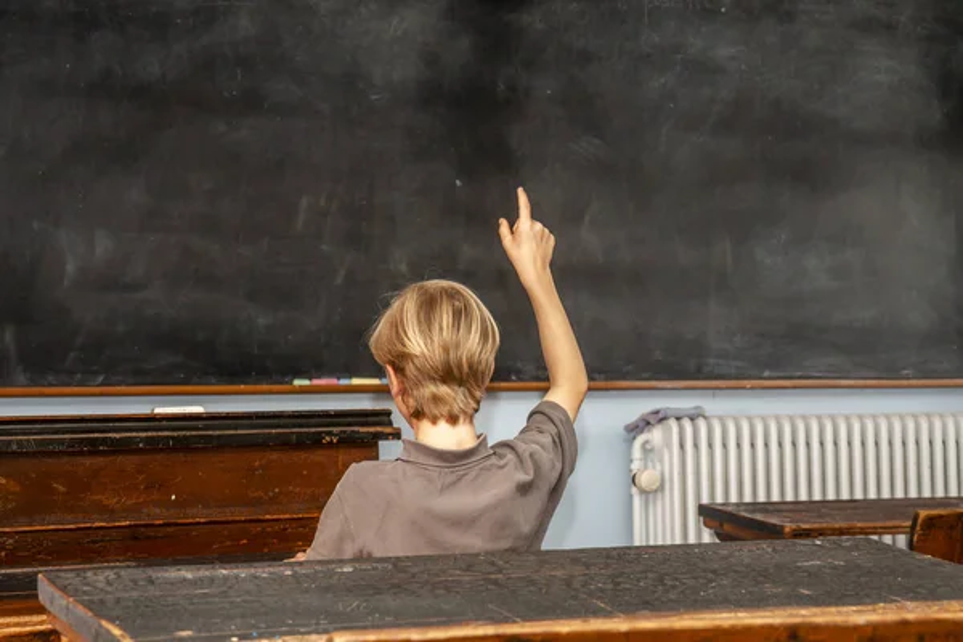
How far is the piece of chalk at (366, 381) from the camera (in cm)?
375.8
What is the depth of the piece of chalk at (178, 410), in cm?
339.3
